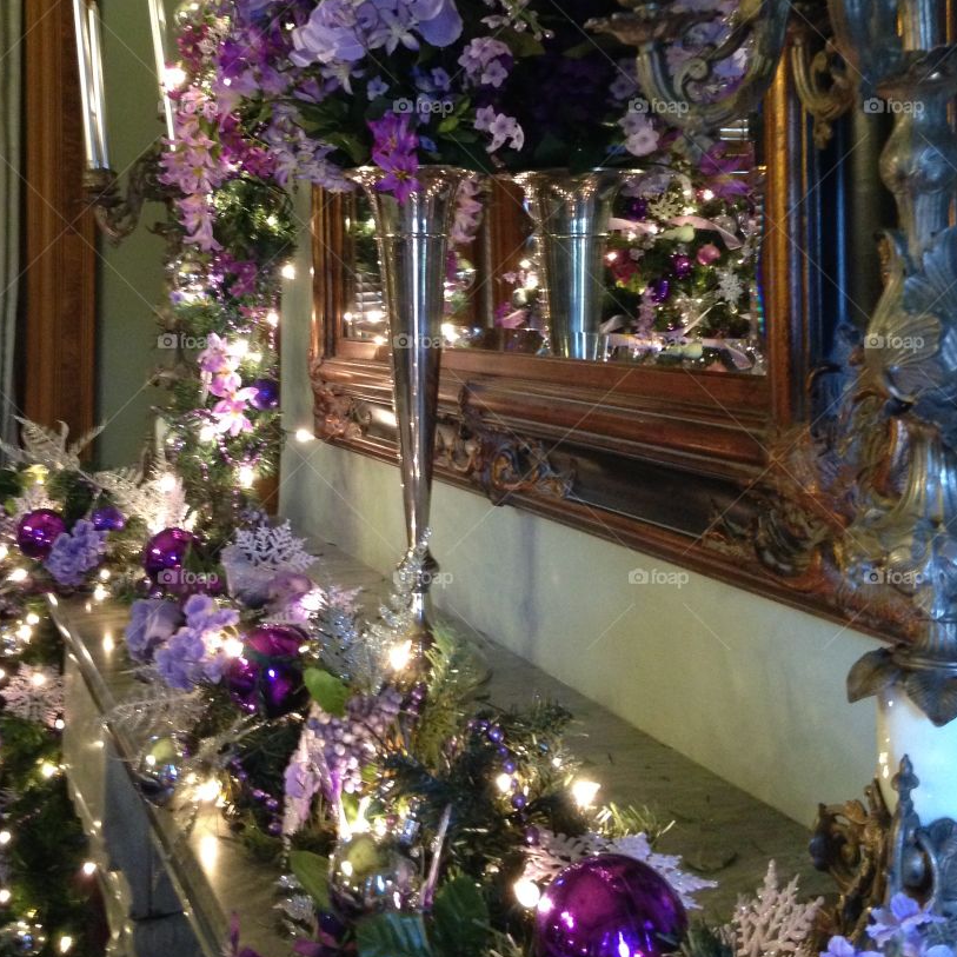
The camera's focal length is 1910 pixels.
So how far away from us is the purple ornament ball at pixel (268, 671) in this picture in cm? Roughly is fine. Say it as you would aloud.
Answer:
one hundred fifty-nine centimetres
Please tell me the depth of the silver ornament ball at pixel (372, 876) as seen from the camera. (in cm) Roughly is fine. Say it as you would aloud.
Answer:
one hundred twenty-four centimetres
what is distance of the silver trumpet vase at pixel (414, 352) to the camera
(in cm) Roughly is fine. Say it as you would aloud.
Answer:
one hundred seventy-four centimetres
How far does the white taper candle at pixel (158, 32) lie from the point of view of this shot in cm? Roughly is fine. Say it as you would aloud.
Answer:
two hundred forty-nine centimetres
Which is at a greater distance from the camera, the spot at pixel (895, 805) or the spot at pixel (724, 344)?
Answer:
the spot at pixel (724, 344)
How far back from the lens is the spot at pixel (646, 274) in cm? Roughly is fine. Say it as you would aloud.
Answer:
one hundred sixty-seven centimetres
